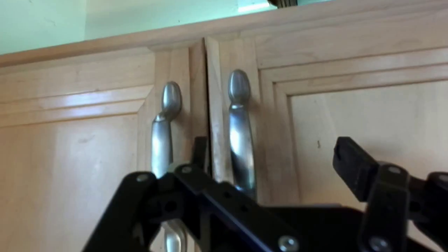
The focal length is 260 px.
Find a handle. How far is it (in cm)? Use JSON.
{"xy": [242, 148], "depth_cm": 16.1}
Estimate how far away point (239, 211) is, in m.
0.08
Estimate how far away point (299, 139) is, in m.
0.18
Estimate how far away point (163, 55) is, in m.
0.20
